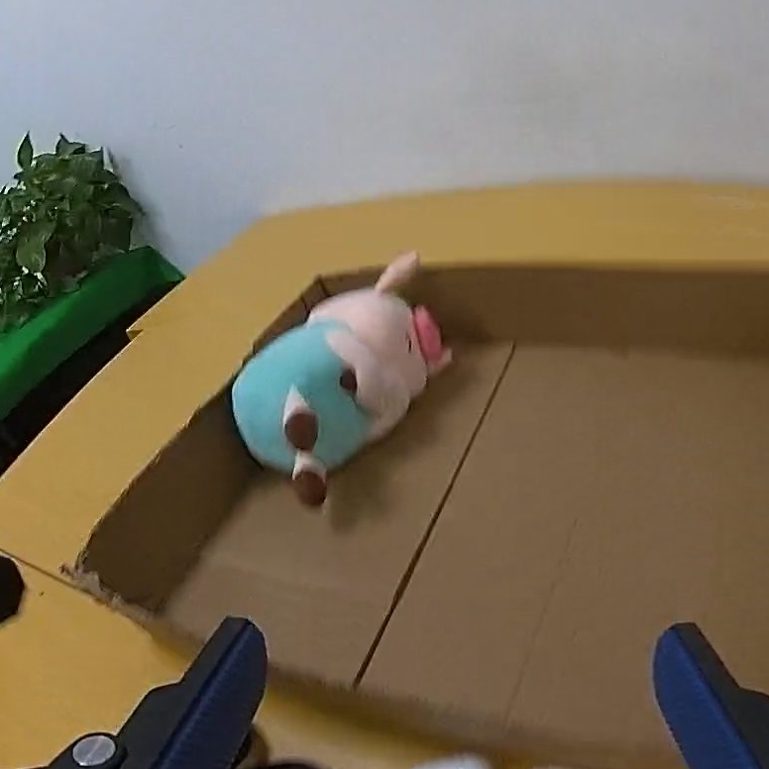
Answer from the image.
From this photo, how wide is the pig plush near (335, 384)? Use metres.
I'd put it at 0.100 metres.

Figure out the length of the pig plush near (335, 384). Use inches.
Around 6.3 inches, longest side.

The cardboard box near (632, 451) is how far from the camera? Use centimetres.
Around 40.2 centimetres.

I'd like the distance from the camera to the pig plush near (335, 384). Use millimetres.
I'd estimate 401 millimetres.

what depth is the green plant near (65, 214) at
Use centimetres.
96.9 centimetres, roughly.

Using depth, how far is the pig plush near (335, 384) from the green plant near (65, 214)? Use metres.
Best guess: 1.004 metres.

